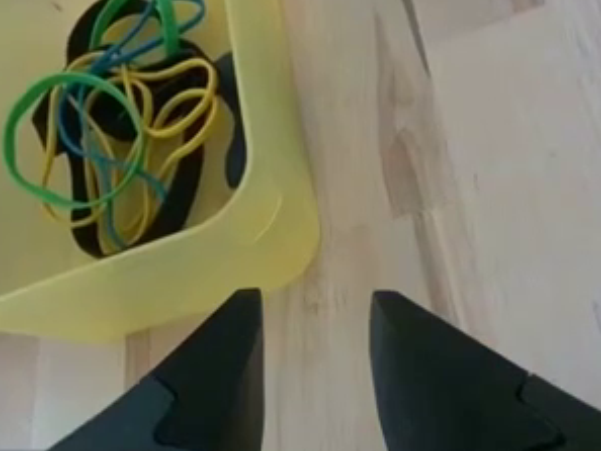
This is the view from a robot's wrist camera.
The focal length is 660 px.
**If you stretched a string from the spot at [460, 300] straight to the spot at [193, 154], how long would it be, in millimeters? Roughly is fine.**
113 millimeters

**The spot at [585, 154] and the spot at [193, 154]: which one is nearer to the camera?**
the spot at [585, 154]

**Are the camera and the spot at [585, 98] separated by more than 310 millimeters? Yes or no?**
no

